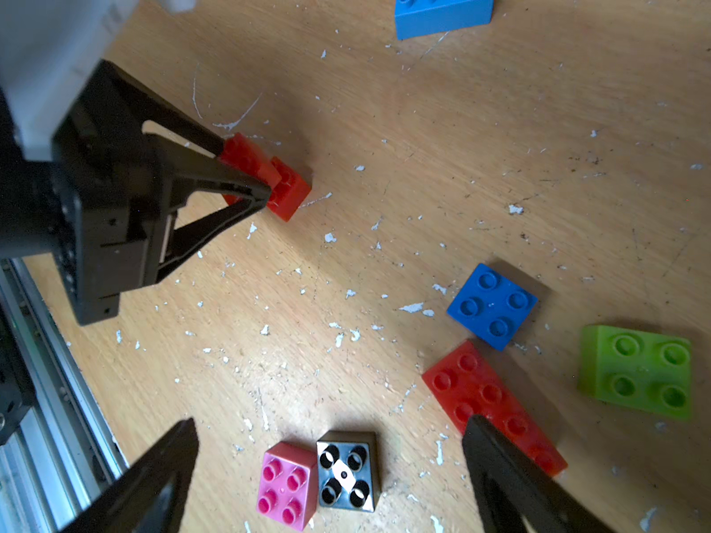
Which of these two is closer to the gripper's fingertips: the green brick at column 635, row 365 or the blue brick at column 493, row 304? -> the blue brick
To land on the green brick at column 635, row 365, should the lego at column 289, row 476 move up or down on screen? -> up
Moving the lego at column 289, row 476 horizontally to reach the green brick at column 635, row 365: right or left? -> right
